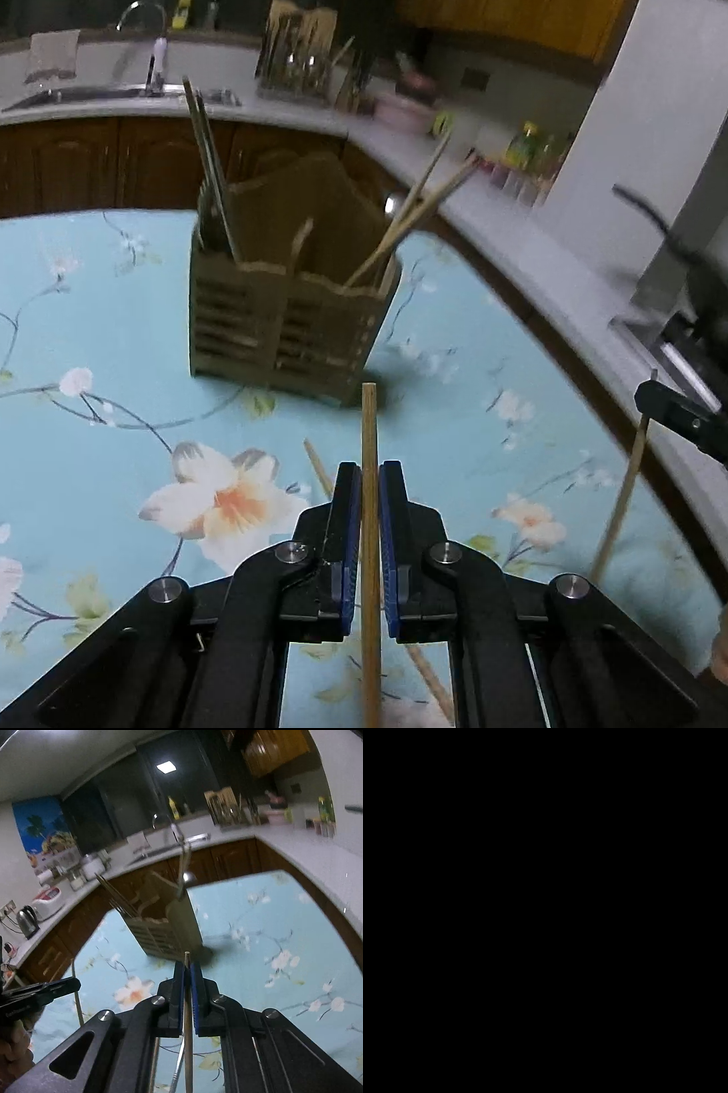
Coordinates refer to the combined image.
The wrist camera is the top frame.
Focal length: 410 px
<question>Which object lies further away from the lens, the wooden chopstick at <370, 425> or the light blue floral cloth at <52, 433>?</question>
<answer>That's the light blue floral cloth.</answer>
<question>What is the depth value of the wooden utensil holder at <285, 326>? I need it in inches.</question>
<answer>Around 11.9 in.</answer>
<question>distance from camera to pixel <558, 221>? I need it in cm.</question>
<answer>Looks like 89.3 cm.</answer>
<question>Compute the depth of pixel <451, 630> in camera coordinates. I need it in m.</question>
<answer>I'd say 0.065 m.</answer>
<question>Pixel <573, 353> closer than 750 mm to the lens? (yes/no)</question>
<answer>Yes</answer>
